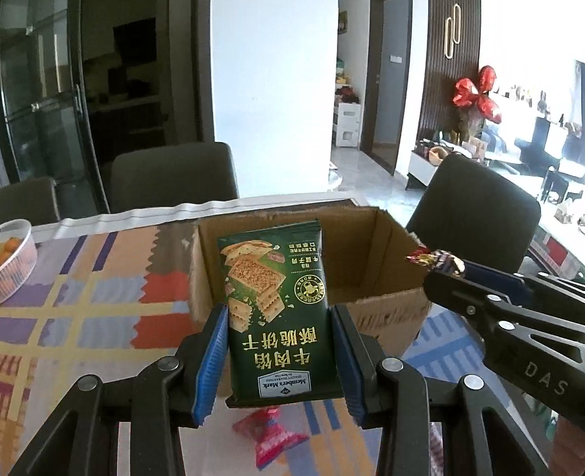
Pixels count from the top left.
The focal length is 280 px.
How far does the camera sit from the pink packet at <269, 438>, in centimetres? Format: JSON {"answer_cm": 21.6}
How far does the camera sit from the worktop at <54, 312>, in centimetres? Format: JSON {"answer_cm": 34.1}
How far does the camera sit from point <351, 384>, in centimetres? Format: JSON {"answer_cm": 8.1}
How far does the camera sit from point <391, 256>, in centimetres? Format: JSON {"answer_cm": 33.7}
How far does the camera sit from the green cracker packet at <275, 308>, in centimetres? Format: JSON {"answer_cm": 11.4}
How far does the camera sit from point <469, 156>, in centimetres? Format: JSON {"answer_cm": 209.9}
